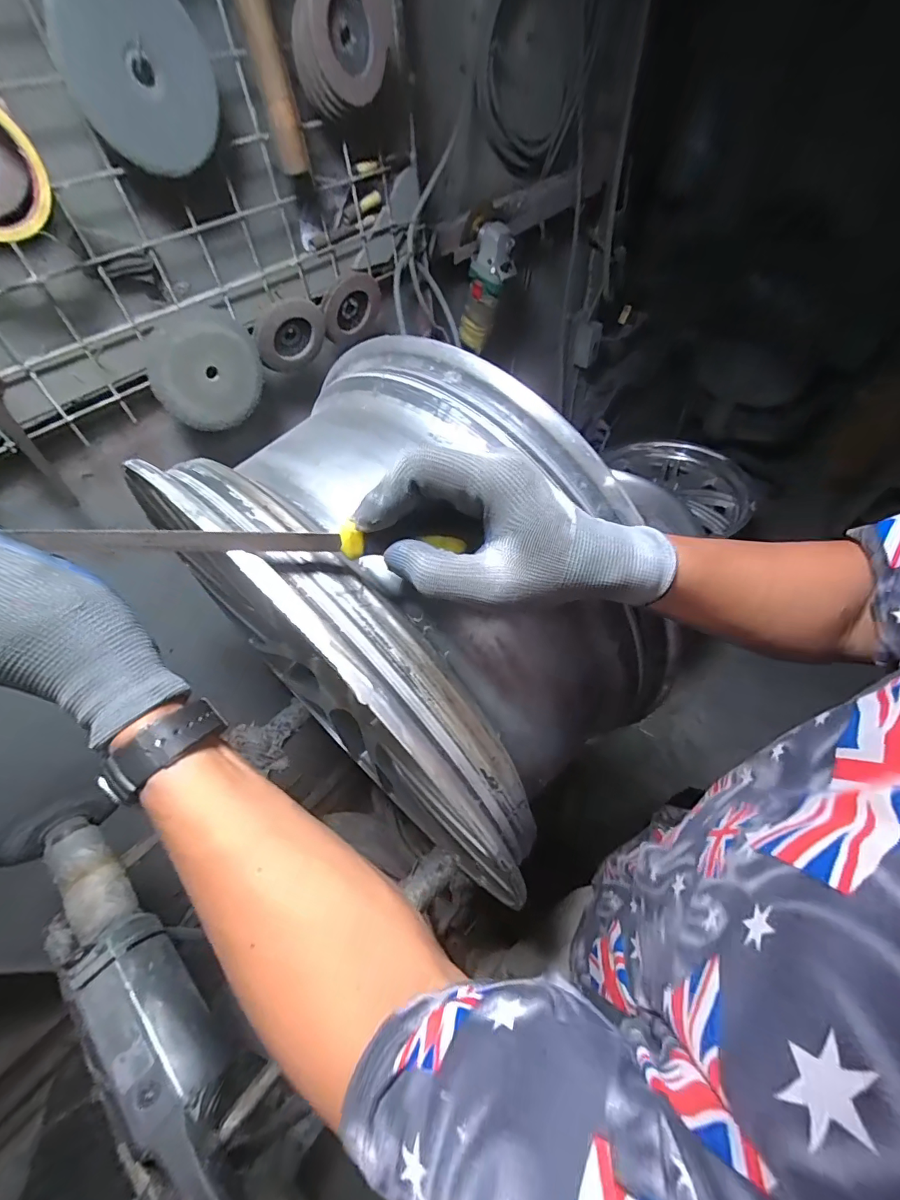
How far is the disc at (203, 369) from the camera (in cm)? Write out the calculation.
Edges: (203, 307), (203, 432)
True size ≈ 14.8 cm
Size in the image = 432 - 307 = 125 px
Focal length ≈ 450 px
Depth = focal length * true size / size in the image = 450 * 14.8 / 125 = 53.3 cm
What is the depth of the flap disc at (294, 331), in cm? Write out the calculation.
Edges: (290, 298), (290, 373)
True size ≈ 9.5 cm
Size in the image = 373 - 298 = 75 px
Depth = focal length * true size / size in the image = 450 * 9.5 / 75 = 57.0 cm
